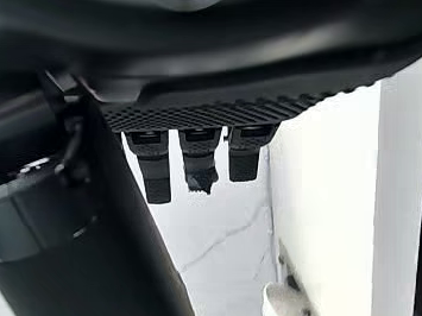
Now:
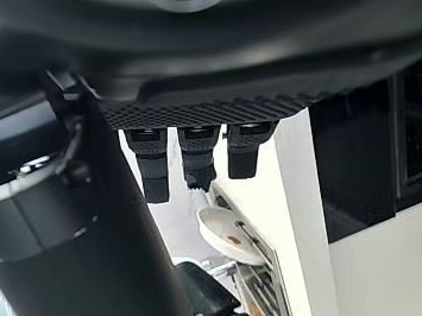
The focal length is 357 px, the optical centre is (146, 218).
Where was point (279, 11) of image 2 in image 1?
on the gripper
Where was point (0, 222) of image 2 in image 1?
on the gripper
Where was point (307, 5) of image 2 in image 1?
on the gripper
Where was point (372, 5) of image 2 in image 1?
on the gripper
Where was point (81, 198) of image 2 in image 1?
on the gripper
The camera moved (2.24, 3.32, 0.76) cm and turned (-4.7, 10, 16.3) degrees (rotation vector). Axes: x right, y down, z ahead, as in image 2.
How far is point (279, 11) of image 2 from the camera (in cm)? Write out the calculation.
Same point in image 1: it moves with the camera, so can't triangulate
Depth: about 4.5 cm
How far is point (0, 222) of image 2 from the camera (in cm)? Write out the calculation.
Same point in image 1: it moves with the camera, so can't triangulate
Depth: about 6.0 cm
